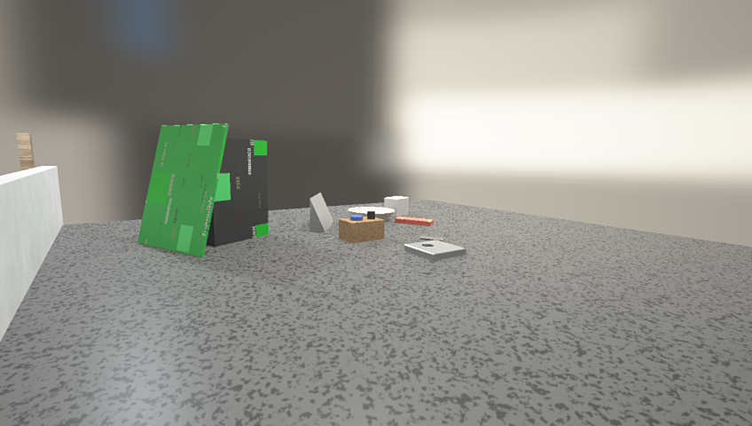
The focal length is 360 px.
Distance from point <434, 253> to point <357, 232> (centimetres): 13.7 cm
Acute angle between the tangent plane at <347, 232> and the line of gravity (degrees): 0°
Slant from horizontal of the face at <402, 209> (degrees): 90°
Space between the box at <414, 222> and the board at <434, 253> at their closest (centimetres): 16.0 cm
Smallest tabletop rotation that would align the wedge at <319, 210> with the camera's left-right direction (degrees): 90°
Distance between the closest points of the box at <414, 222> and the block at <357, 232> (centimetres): 12.9 cm
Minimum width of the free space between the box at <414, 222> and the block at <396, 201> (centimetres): 4.9 cm
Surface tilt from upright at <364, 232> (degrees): 0°
